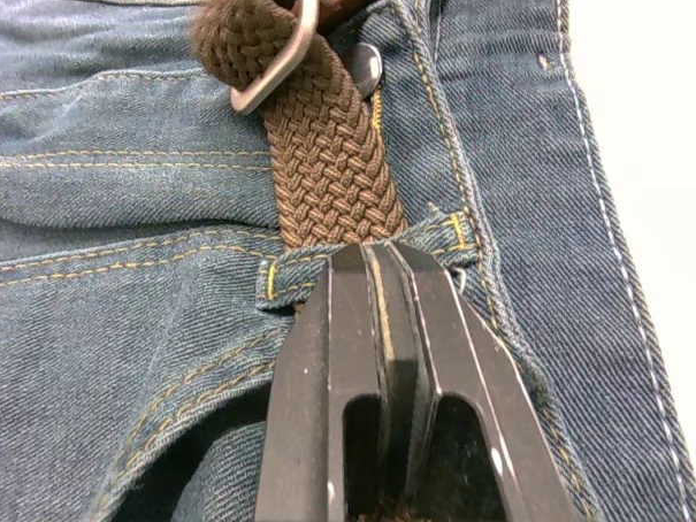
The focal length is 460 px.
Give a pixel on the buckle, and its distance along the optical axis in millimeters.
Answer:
(280,61), 115 millimeters

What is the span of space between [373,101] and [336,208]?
1.47 inches

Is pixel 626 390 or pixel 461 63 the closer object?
pixel 626 390

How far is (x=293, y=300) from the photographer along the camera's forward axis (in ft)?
0.323

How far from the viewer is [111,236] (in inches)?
5.17

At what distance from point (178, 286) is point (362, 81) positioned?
0.074 meters

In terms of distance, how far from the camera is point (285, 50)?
0.114 m

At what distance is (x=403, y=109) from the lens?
0.120 metres

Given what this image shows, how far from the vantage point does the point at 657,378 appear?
87 millimetres

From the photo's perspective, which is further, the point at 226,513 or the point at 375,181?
the point at 375,181

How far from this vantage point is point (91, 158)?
0.142m

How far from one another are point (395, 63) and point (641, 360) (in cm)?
9.3

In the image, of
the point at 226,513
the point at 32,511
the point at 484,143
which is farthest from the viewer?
the point at 484,143

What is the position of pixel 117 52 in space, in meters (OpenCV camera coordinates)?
(-0.092, -0.083, 0.177)

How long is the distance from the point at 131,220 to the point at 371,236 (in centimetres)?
7.2

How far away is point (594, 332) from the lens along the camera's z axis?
0.304 ft

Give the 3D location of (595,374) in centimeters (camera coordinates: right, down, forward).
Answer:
(4.9, 2.2, 8.9)

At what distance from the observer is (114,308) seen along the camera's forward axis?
119mm
